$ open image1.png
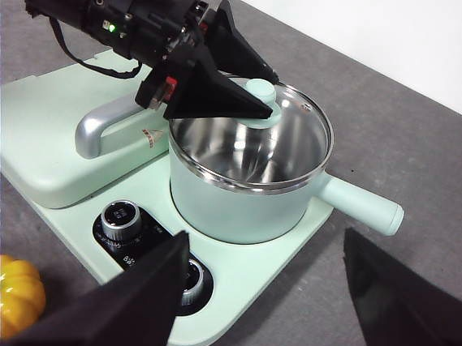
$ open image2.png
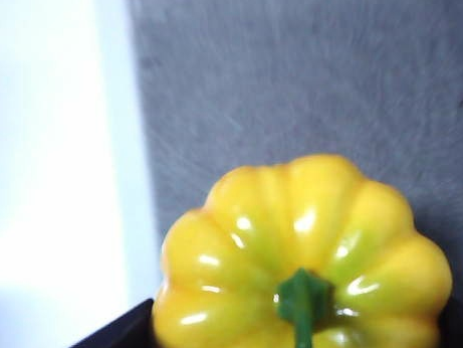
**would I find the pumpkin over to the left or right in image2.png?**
right

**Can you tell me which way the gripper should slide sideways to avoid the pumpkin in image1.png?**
right

